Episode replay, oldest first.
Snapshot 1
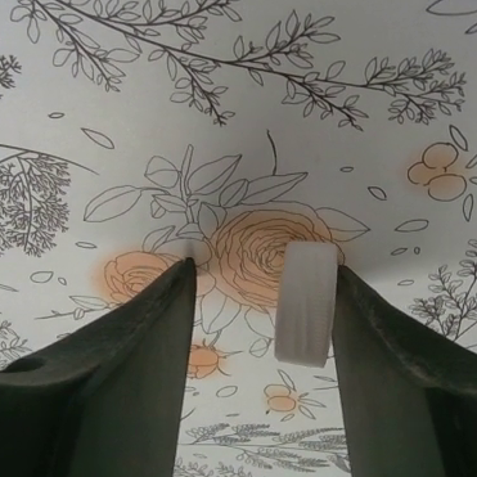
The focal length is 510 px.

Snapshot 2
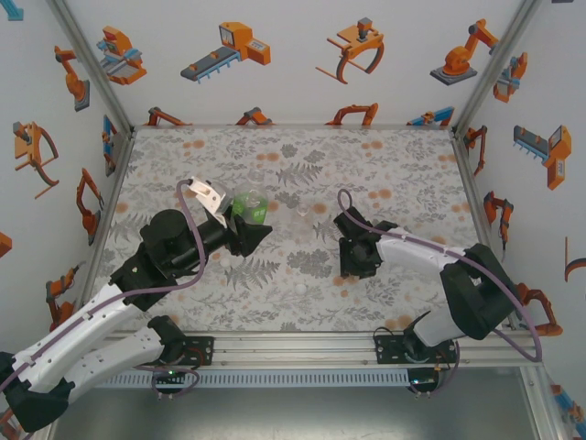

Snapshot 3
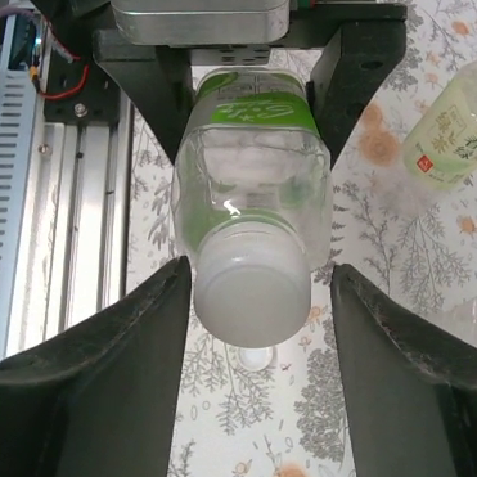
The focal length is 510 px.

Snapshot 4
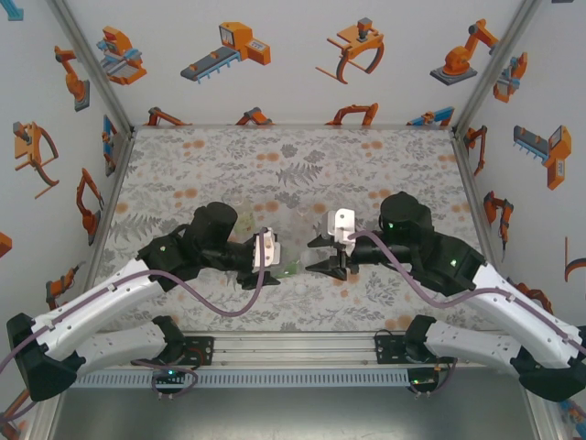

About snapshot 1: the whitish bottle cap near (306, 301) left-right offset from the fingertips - Right: 0.5 in.
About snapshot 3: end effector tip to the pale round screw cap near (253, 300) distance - 0.6 in.
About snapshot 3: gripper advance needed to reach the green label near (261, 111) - 2.7 in.
